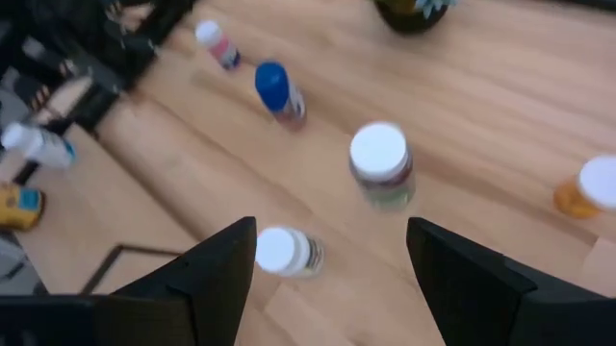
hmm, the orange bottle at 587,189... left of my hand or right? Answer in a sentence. The answer is right.
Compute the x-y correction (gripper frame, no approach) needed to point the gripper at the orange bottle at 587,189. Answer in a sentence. Move the gripper 22.6 cm right and 4.6 cm down.
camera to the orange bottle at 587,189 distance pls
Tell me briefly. 26.0 cm or so.
